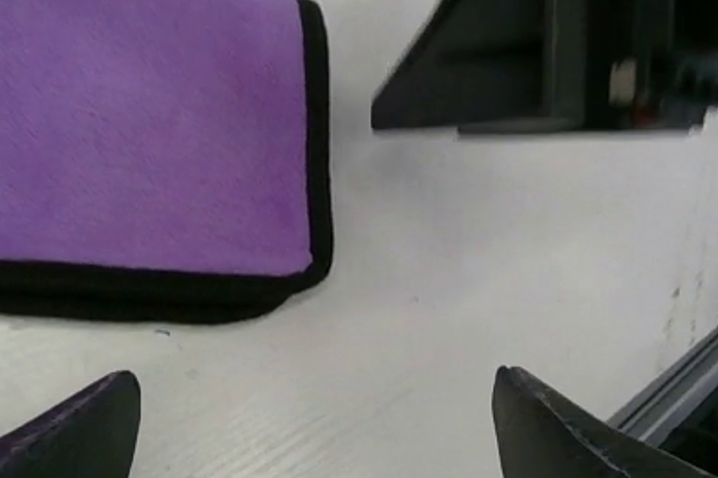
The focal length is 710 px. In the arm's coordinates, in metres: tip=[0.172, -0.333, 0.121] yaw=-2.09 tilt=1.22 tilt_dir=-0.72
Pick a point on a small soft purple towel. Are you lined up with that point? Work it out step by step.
Small soft purple towel: at (22, 103)
Spot straight below the gripper: (169, 429)
Gap right in the picture ~ -0.061 m
Gap up in the picture ~ 0.107 m
Picture right, in the arm's axes = (cos(yaw), sin(yaw)) = (cos(-2.09), sin(-2.09)) = (-0.496, -0.868)
Picture up, in the arm's axes = (-sin(yaw), cos(yaw)) = (0.868, -0.496)
Move = gap right * picture right + gap up * picture up = -0.061 * (-0.496, -0.868) + 0.107 * (0.868, -0.496) = (0.123, 0.000) m
Target = tip + move = (0.172, -0.333) + (0.123, 0.000) = (0.295, -0.333) m
Length of the move = sqrt(0.123**2 + 0.000**2) = 0.123 m
Lined up (within 0.02 m)? 0.123 >= 0.02, so no
